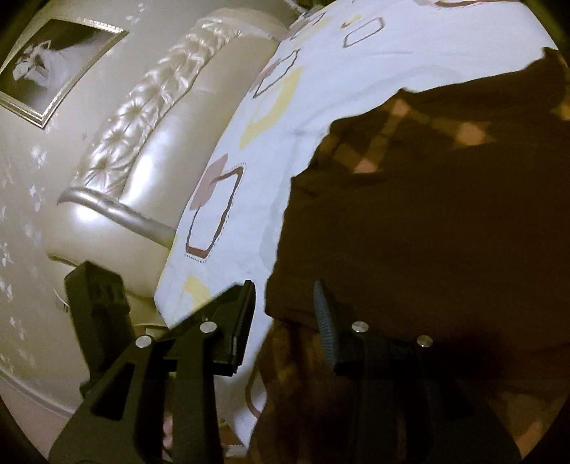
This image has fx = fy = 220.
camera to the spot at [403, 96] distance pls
15.3 centimeters
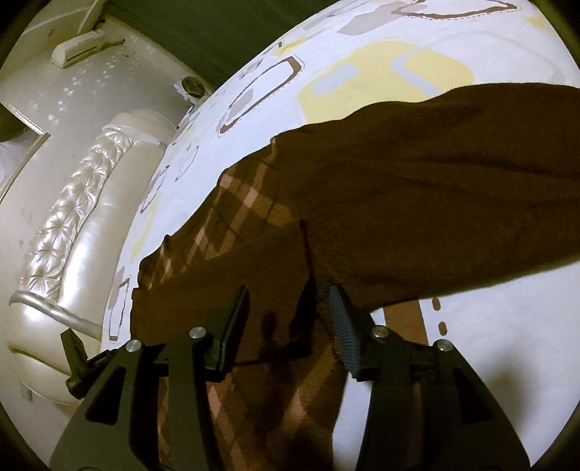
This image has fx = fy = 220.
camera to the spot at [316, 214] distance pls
14.0 centimeters
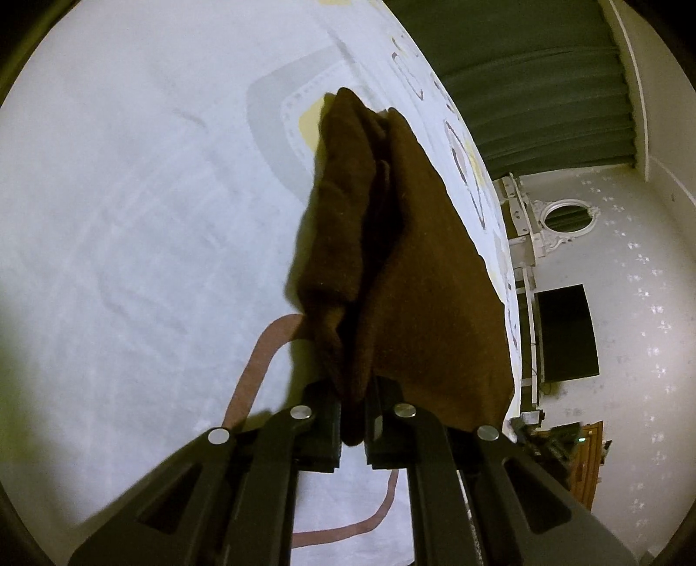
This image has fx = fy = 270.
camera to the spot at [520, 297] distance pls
198.1 centimeters
